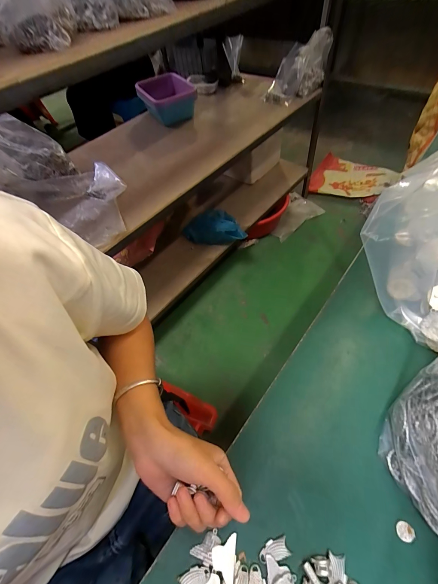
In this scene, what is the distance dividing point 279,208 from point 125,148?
750mm

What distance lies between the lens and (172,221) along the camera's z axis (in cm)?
123.4

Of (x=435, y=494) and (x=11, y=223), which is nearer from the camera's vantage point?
(x=11, y=223)

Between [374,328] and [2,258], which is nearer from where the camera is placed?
[2,258]

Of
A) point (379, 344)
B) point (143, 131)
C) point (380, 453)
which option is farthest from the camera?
point (143, 131)

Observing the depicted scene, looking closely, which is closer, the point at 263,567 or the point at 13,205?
the point at 13,205

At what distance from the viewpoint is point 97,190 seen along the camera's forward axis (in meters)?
0.850

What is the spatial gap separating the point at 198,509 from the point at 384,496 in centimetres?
19.6

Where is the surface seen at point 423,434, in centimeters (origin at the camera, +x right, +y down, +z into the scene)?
(19.9, 13.9, 25.2)

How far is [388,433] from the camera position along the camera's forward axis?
0.988 feet

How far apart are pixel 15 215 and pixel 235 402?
3.014 feet

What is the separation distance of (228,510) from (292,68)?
1.353 meters

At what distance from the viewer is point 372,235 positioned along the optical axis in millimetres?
328

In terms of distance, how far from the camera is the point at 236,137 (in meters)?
1.059

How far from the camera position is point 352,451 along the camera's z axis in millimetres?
298

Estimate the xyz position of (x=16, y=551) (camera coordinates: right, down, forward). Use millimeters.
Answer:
(-146, 186, 186)

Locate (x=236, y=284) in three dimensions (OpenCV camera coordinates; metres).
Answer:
(0.092, -0.041, 1.340)

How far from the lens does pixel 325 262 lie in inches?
52.04

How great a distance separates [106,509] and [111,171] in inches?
35.50

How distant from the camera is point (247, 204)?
1392 millimetres

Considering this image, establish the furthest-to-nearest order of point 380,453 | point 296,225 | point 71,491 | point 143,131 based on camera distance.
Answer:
point 296,225, point 143,131, point 380,453, point 71,491

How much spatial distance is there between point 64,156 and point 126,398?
894 mm

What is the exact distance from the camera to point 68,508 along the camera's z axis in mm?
215
